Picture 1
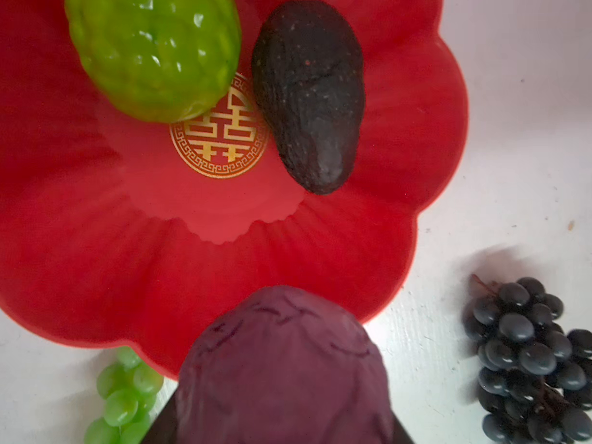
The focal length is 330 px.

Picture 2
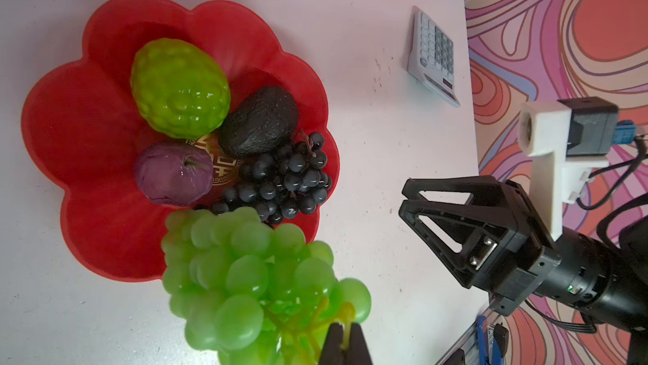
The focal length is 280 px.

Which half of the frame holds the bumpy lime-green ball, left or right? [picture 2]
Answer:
Left.
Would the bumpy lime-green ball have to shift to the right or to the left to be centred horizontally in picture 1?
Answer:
Right.
